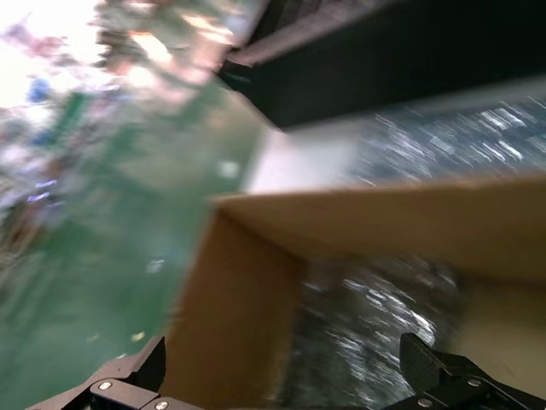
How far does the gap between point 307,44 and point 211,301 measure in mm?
303

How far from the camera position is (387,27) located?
332mm

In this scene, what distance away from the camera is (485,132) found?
1.105 ft

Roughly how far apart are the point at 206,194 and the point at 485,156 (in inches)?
88.04

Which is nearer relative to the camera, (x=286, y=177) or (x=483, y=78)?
(x=483, y=78)

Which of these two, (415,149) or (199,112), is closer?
(415,149)

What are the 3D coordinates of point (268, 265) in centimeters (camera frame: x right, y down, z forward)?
(-0.3, 6.8, 36.9)

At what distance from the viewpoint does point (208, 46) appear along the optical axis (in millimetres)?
4215

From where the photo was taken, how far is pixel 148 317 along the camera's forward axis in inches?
85.41

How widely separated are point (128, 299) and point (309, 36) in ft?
8.273

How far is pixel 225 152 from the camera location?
258.3 centimetres

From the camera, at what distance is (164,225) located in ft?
8.795

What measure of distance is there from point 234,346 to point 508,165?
1.031 ft

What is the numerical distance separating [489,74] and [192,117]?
3319 millimetres

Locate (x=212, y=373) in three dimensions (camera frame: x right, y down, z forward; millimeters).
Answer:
(-56, 161, 315)

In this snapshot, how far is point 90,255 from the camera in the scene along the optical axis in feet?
11.222

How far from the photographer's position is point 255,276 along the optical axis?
354mm

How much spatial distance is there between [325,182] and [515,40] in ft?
0.821

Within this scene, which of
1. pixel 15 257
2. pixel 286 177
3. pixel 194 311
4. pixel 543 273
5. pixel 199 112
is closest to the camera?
pixel 543 273

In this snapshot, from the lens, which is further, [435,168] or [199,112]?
[199,112]

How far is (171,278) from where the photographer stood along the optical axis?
221.7 centimetres

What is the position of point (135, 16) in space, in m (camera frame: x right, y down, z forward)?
(-1.648, -2.268, 4.031)

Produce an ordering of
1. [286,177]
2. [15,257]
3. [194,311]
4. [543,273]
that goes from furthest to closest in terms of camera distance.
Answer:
1. [15,257]
2. [286,177]
3. [194,311]
4. [543,273]
